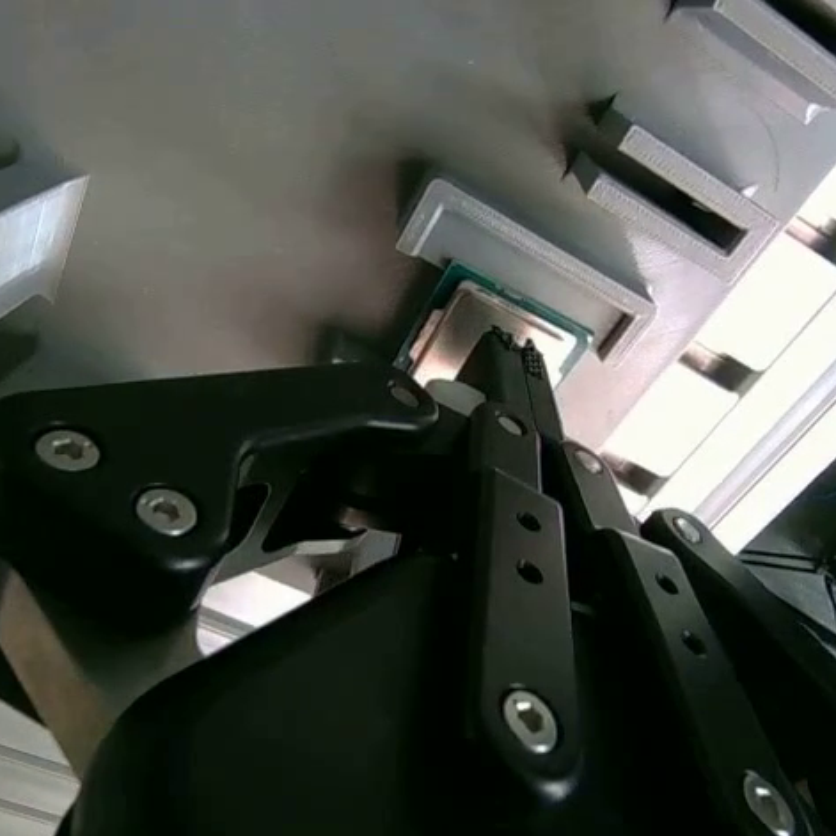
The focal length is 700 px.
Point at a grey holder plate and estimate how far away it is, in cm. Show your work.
Location: (449, 226)
Endpoints: (411, 209), (641, 333)
Size in the image = sqrt((641 - 411)^2 + (333 - 209)^2) = 261 px
Real size ≈ 5.8 cm
Depth = focal length * real size / size in the image = 700 * 5.8 / 261 = 15.6 cm
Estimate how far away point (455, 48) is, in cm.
14.1
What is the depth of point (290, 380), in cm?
10.4
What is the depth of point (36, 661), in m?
0.069
